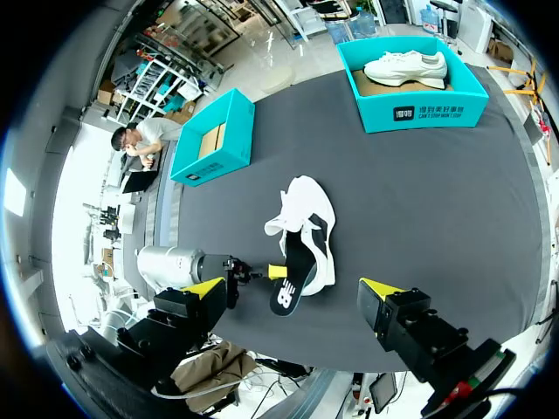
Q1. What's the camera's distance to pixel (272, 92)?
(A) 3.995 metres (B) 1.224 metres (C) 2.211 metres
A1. B

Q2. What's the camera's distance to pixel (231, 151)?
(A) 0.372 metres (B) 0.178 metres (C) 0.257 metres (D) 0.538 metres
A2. D

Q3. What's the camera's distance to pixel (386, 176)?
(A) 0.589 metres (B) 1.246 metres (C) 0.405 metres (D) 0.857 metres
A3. C

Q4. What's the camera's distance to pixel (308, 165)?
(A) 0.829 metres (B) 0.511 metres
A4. B

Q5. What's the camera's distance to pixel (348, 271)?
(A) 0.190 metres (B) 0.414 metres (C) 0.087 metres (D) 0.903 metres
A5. B

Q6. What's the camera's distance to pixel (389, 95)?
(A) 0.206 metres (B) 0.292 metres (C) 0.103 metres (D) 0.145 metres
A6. B

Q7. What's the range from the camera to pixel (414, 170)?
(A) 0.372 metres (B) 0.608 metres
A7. A

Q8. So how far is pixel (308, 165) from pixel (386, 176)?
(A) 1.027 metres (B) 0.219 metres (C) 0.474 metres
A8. B

